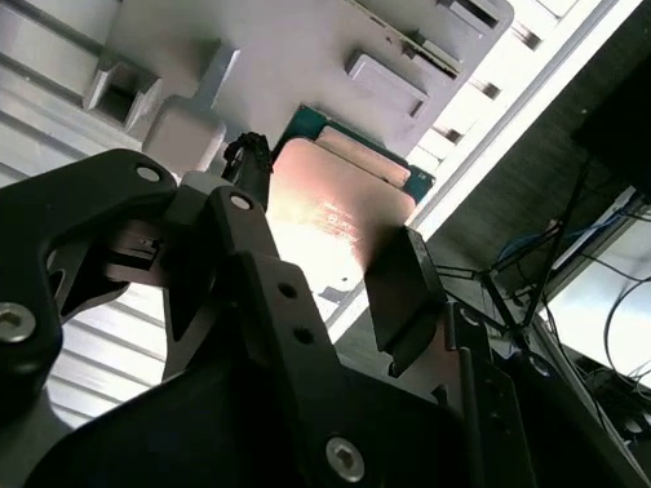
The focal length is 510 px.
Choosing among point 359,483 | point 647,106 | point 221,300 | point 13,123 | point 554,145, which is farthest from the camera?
point 554,145

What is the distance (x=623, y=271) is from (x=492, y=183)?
410mm

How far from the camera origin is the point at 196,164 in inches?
8.77

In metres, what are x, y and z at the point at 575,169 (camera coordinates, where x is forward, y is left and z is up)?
(1.345, -0.638, 0.190)

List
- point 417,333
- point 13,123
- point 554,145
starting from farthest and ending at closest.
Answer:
point 554,145 → point 13,123 → point 417,333

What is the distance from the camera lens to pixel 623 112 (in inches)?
46.43

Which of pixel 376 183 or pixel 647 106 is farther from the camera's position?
pixel 647 106

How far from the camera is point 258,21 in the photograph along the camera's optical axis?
1.056 feet

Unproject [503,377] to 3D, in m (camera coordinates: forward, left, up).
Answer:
(0.102, -0.035, -0.026)

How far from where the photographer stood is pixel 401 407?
89 mm

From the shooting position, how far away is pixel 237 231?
10.1cm

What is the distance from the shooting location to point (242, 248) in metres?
0.097

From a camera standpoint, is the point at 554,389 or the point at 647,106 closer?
the point at 554,389

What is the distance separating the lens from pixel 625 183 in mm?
1145

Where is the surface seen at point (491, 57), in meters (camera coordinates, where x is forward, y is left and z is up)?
(0.351, -0.112, 0.126)

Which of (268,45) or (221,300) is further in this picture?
(268,45)

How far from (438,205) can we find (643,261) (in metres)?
1.192

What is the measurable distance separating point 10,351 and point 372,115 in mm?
325

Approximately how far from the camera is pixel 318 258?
0.526ft

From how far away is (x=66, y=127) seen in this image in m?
0.354

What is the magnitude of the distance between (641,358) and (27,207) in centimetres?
182.3

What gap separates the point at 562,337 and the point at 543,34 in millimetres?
1336

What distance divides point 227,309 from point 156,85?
27.8 centimetres
